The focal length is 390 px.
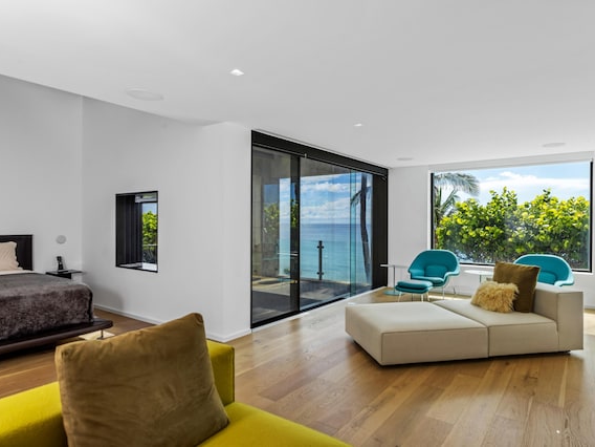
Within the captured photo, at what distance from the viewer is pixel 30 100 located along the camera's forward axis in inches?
235

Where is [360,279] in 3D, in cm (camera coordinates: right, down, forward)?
(112, 99, 684)

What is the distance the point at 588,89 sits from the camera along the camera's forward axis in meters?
3.10

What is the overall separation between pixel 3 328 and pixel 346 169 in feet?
15.9

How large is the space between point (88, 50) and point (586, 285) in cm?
686

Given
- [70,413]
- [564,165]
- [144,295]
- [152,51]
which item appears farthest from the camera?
[564,165]

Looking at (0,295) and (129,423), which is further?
(0,295)

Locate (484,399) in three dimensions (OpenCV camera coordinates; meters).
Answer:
(1.36, 1.28, 2.79)

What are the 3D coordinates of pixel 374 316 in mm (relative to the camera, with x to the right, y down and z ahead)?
(774, 927, 3877)

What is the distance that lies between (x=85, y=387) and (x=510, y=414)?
258 centimetres

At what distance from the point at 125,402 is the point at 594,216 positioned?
6648 mm

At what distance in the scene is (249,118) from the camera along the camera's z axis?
4.07 metres

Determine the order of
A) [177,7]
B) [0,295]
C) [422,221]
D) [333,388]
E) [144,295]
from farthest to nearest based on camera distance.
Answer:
[422,221]
[144,295]
[0,295]
[333,388]
[177,7]

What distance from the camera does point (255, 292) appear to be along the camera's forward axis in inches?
186

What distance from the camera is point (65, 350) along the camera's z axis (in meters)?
1.32

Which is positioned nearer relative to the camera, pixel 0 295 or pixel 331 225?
pixel 0 295

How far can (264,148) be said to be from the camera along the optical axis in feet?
15.8

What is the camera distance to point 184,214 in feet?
15.1

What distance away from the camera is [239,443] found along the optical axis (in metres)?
1.49

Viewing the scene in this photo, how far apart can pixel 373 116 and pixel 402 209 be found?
12.3 ft

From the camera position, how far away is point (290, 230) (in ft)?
17.1

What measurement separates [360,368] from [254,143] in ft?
9.03

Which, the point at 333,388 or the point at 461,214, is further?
the point at 461,214
